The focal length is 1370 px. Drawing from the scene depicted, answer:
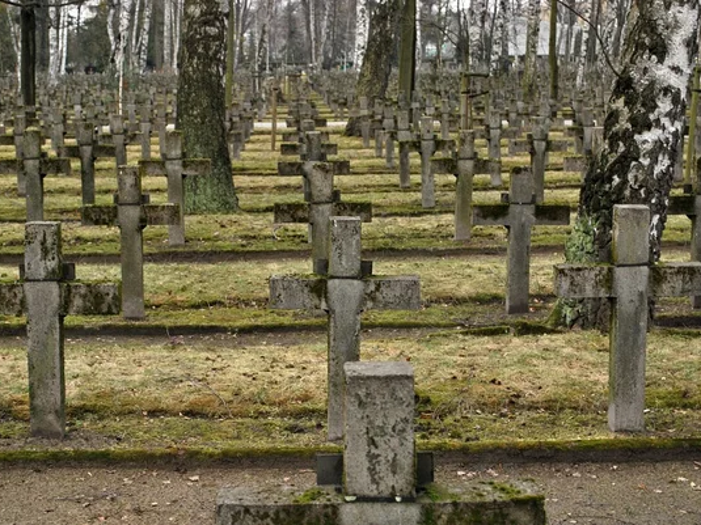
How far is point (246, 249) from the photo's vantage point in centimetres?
1449

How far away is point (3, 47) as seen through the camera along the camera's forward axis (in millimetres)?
72449

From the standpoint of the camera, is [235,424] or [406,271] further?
[406,271]

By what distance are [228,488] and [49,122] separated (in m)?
24.9

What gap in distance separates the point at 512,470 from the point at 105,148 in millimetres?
12132

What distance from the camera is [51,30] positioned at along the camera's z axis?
49839mm

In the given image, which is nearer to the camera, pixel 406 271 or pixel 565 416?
pixel 565 416

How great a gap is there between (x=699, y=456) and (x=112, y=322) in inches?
205

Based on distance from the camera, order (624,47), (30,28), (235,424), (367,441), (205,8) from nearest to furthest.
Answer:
(367,441)
(235,424)
(624,47)
(205,8)
(30,28)

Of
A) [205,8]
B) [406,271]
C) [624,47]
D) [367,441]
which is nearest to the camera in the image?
[367,441]

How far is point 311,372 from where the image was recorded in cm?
887

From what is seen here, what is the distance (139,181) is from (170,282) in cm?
204

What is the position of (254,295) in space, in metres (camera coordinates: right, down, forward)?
(-0.85, 0.29, 12.16)

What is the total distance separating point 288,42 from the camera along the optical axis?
6867 centimetres

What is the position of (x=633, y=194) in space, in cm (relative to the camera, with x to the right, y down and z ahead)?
(197, -47, 953)

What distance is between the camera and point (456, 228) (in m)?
15.3

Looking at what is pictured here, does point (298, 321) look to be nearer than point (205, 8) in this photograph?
Yes

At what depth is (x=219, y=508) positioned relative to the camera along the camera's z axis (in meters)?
3.69

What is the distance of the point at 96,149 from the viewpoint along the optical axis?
17.7 metres

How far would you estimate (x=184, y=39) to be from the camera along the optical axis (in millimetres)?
16394

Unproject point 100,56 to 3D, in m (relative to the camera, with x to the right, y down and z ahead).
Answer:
(-14.29, -11.75, 77.97)

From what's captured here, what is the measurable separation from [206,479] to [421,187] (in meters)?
12.9

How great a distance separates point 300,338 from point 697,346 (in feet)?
9.76
